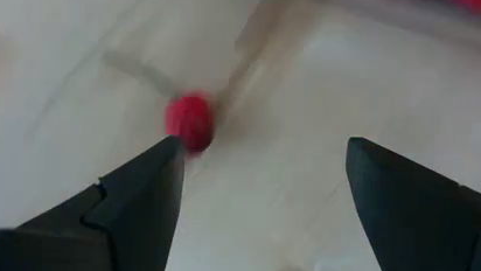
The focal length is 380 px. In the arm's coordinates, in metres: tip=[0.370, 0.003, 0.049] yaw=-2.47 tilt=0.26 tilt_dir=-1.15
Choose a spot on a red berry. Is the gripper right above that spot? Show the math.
Red berry: at (188, 117)
Spot straight below the gripper: (250, 124)
Error right in the picture ≈ -0.024 m
Error up in the picture ≈ 0.006 m
Picture right, in the arm's axes = (cos(yaw), sin(yaw)) = (cos(-2.47), sin(-2.47)) = (-0.783, -0.622)
Picture up, in the arm's axes = (-sin(yaw), cos(yaw)) = (0.622, -0.783)
Move = error right × picture right + error up × picture up = -0.024 × (-0.783, -0.622) + 0.006 × (0.622, -0.783) = (0.023, 0.010) m
Goal = tip + move = (0.370, 0.003) + (0.023, 0.010) = (0.393, 0.013) m
Distance to move = √(0.023² + 0.010²) = 0.025 m
Lined up (within 0.02 m)? 0.025 ≥ 0.02, so no
